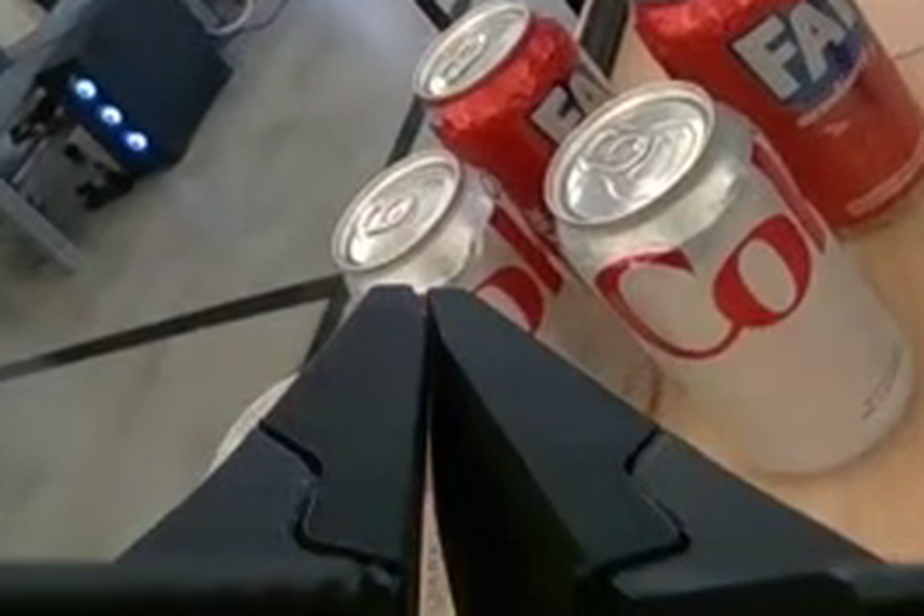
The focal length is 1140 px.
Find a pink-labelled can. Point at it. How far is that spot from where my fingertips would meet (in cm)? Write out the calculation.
Where the fingertips would meet: pixel (416, 341), depth ≈ 11.0 cm
Pink-labelled can: pixel (715, 264), depth ≈ 30.8 cm
Ahead = object depth - fingertip depth = 30.8 - 11.0 = 19.8 cm
Right of the fingertips ≈ 10.0 cm
Down from the fingertips ≈ 1.4 cm
Distance = sqrt(ahead^2 + right^2 + down^2) = sqrt(19.8^2 + 10.0^2 + 1.4^2) = 22.2 cm
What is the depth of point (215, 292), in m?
2.87
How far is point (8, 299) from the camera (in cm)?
391.8
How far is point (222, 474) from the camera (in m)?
0.07
